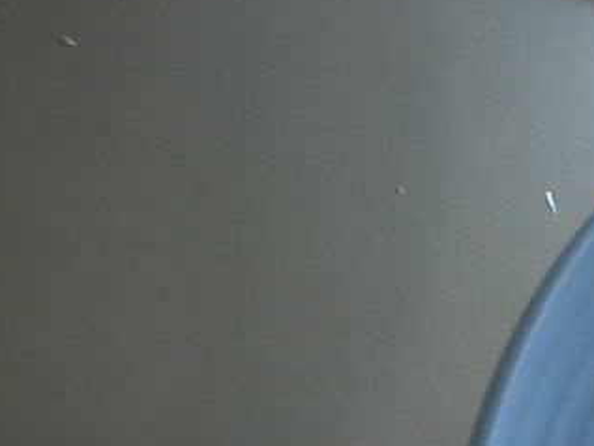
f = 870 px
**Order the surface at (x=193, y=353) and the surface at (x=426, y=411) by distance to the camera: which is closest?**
surface at (x=193, y=353)

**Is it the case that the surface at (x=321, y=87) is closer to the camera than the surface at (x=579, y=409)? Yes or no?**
no

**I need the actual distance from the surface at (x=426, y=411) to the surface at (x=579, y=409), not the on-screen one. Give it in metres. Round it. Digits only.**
0.16

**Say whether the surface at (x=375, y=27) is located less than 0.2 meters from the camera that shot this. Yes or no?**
no

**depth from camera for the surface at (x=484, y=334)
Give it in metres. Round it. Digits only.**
0.34

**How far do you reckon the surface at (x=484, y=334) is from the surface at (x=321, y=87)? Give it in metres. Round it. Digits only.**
0.12

